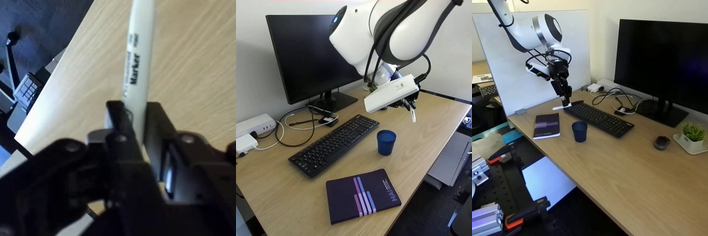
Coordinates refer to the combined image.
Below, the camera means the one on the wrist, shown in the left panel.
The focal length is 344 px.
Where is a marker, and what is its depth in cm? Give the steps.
Pixel: (140, 40)
Endpoints: (125, 64), (150, 67)
Apparent size = sqrt((150 - 125)**2 + (67 - 64)**2) = 25 px
Real size ~ 1.2 cm
Depth = focal length * real size / apparent size = 344 * 1.2 / 25 = 16.5 cm
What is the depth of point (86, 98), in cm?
58.3
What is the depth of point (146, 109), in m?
0.165
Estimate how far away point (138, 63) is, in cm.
15.6
